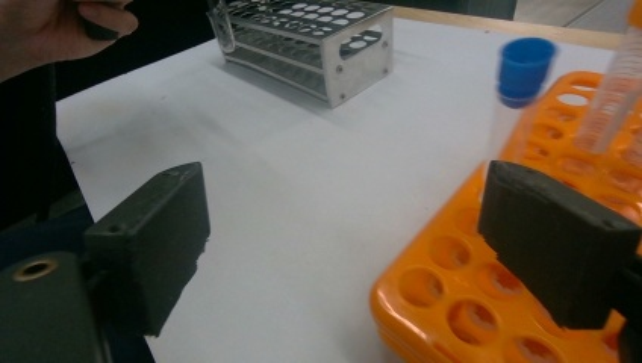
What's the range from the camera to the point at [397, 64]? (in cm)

40.5 centimetres.

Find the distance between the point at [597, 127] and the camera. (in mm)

169 millimetres.

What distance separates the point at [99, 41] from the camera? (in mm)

296 millimetres.

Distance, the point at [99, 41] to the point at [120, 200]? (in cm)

14.5 centimetres.

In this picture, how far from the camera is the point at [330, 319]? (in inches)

7.3 inches.

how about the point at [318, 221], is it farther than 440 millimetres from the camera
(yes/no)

No.

